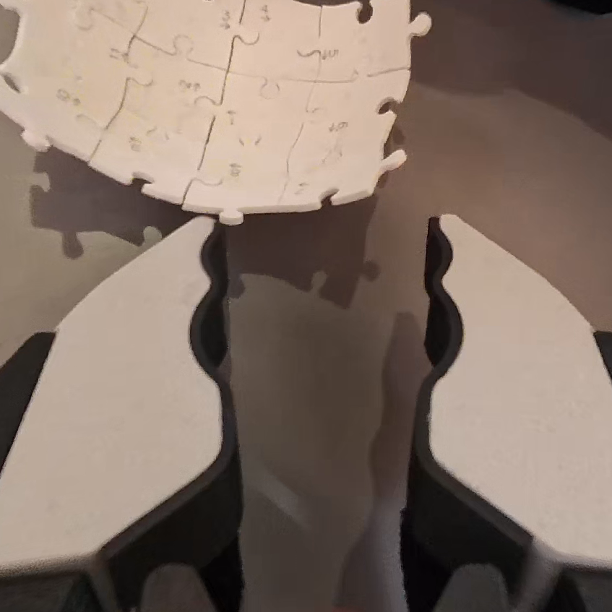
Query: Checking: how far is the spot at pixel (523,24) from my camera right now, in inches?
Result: 8.1 in
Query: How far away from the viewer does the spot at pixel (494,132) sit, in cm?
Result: 19.3 cm
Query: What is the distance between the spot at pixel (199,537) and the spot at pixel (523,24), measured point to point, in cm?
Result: 21.0 cm
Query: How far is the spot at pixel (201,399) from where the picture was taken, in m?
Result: 0.081 m
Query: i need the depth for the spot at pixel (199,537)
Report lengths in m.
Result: 0.074 m
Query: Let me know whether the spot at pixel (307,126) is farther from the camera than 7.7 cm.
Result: Yes
